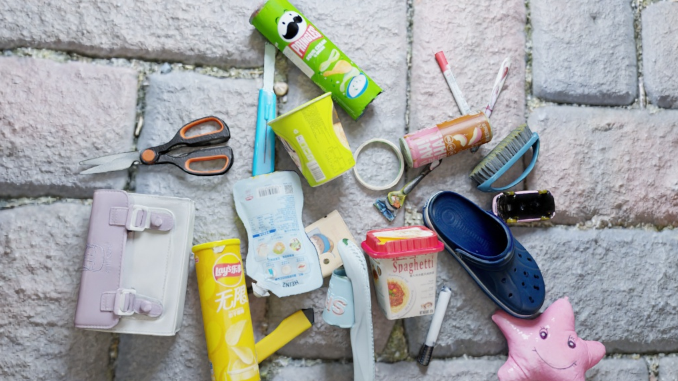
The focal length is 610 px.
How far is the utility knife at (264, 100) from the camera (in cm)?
98.5
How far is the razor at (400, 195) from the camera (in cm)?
101.5
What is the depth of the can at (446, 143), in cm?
100.9
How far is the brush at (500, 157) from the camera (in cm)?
103.6
